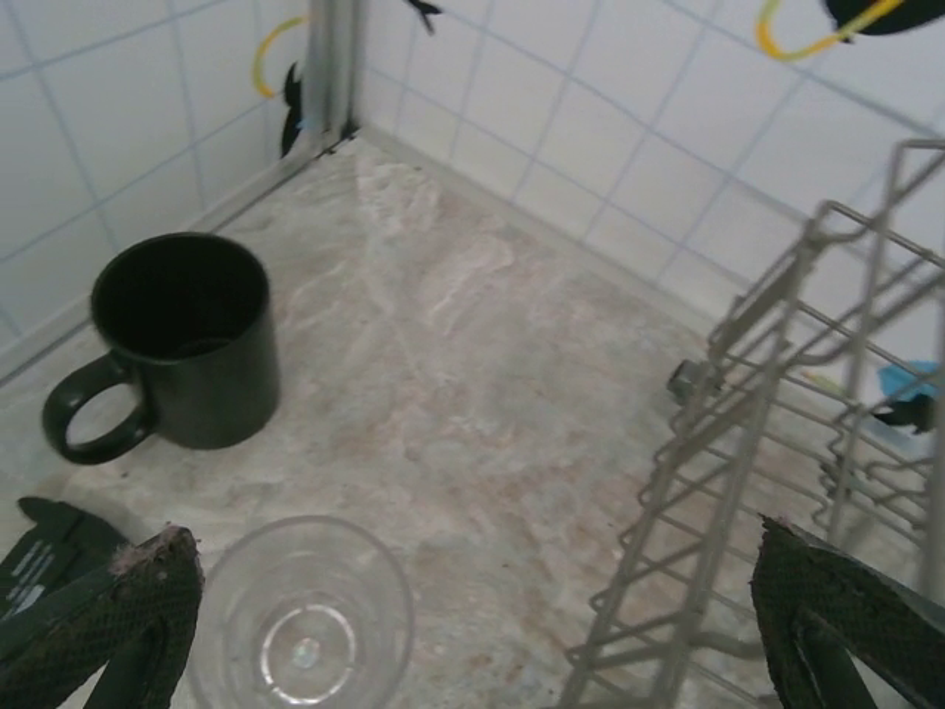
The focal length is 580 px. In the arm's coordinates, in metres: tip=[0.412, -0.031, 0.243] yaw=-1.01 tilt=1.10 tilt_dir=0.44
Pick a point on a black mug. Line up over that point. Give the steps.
Black mug: pixel (182, 310)
Going straight down, the gripper lands at: (366, 688)
Offset right in the image ≈ -0.126 m
Offset up in the image ≈ 0.179 m
Image right, in the arm's axes = (cos(yaw), sin(yaw)) = (cos(-1.01), sin(-1.01)) = (0.532, -0.847)
Image up, in the arm's axes = (-sin(yaw), cos(yaw)) = (0.847, 0.532)
Move = offset right * image right + offset up * image up = -0.126 * (0.532, -0.847) + 0.179 * (0.847, 0.532) = (0.085, 0.202) m
Goal = tip + move = (0.412, -0.031) + (0.085, 0.202) = (0.497, 0.171) m
Length of the move = sqrt(0.085^2 + 0.202^2) = 0.219 m
Lined up before moving (within 0.02 m)? 0.219 >= 0.02, so no
